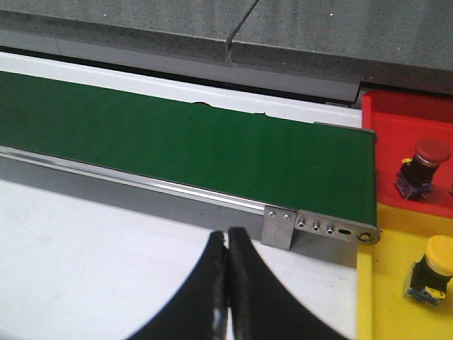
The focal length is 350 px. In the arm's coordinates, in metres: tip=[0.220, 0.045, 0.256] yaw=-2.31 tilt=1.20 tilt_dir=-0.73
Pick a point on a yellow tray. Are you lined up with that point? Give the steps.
Yellow tray: pixel (389, 315)
Spot straight below the gripper: below the picture
Offset right in the picture ≈ 0.149 m
Offset up in the picture ≈ 0.091 m
Picture right, in the arm's axes = (cos(yaw), sin(yaw)) = (cos(-2.31), sin(-2.31)) = (-0.674, -0.739)
Picture up, in the arm's axes = (-sin(yaw), cos(yaw)) = (0.739, -0.674)
Move = offset right · picture right + offset up · picture up = 0.149 · (-0.674, -0.739) + 0.091 · (0.739, -0.674) = (-0.033, -0.171) m
Target = tip + move = (0.220, 0.045) + (-0.033, -0.171) = (0.187, -0.126) m
Distance to move = √((-0.033)² + (-0.171)²) = 0.174 m
Lined up (within 0.02 m)? 0.174 ≥ 0.02, so no
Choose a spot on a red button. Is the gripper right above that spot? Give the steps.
Red button: pixel (432, 149)
Spot straight below the gripper: below the picture
Offset right in the picture ≈ 0.229 m
Offset up in the picture ≈ 0.246 m
Picture right, in the arm's axes = (cos(yaw), sin(yaw)) = (cos(-2.31), sin(-2.31)) = (-0.674, -0.739)
Picture up, in the arm's axes = (-sin(yaw), cos(yaw)) = (0.739, -0.674)
Move = offset right · picture right + offset up · picture up = 0.229 · (-0.674, -0.739) + 0.246 · (0.739, -0.674) = (0.027, -0.335) m
Target = tip + move = (0.220, 0.045) + (0.027, -0.335) = (0.247, -0.290) m
Distance to move = √(0.027² + (-0.335)²) = 0.336 m
Lined up (within 0.02 m)? 0.336 ≥ 0.02, so no
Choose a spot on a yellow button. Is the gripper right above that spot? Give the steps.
Yellow button: pixel (439, 246)
Spot straight below the gripper: below the picture
Offset right in the picture ≈ 0.182 m
Offset up in the picture ≈ 0.118 m
Picture right, in the arm's axes = (cos(yaw), sin(yaw)) = (cos(-2.31), sin(-2.31)) = (-0.674, -0.739)
Picture up, in the arm's axes = (-sin(yaw), cos(yaw)) = (0.739, -0.674)
Move = offset right · picture right + offset up · picture up = 0.182 · (-0.674, -0.739) + 0.118 · (0.739, -0.674) = (-0.035, -0.214) m
Target = tip + move = (0.220, 0.045) + (-0.035, -0.214) = (0.185, -0.169) m
Distance to move = √((-0.035)² + (-0.214)²) = 0.217 m
Lined up (within 0.02 m)? 0.217 ≥ 0.02, so no
